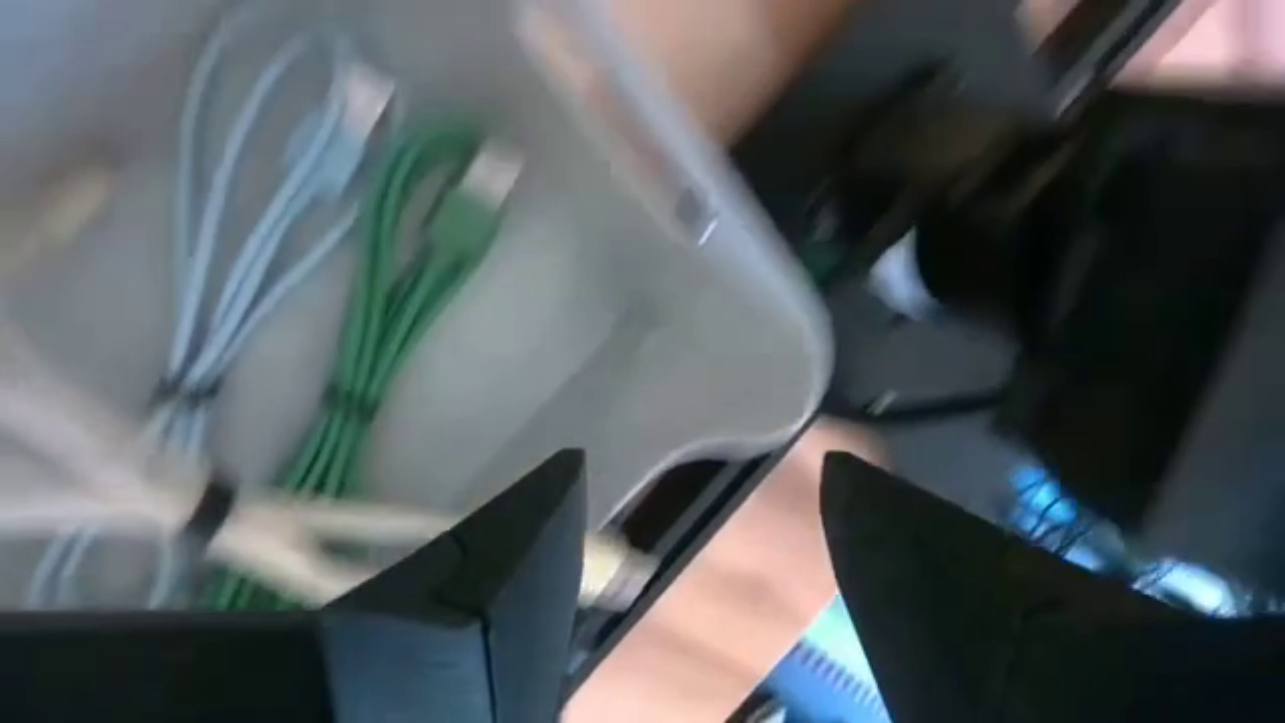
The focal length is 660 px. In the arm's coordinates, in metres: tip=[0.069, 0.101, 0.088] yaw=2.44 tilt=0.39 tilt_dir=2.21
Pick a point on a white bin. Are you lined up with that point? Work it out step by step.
White bin: pixel (627, 342)
Going straight down, the gripper lands at: (553, 286)
Gap right in the picture: about 0.020 m
Gap up in the picture: about -0.018 m
Picture right, in the arm's axes = (cos(yaw), sin(yaw)) = (cos(2.44), sin(2.44)) = (-0.764, 0.645)
Picture up, in the arm's axes = (-sin(yaw), cos(yaw)) = (-0.645, -0.764)
Move = gap right * picture right + gap up * picture up = 0.020 * (-0.764, 0.645) + (-0.018) * (-0.645, -0.764) = (-0.004, 0.027) m
Target = tip + move = (0.069, 0.101) + (-0.004, 0.027) = (0.065, 0.128) m
Length of the move = sqrt((-0.004)^2 + 0.027^2) = 0.027 m
Lined up (within 0.02 m)? 0.027 >= 0.02, so no
